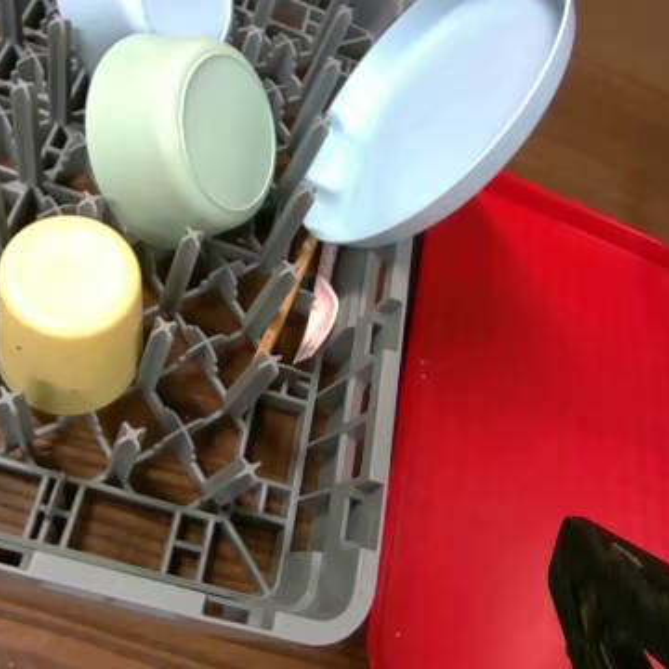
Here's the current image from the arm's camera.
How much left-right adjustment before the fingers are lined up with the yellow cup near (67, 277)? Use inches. 3.1in to the left
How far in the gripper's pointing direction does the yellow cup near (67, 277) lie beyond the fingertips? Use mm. 158mm
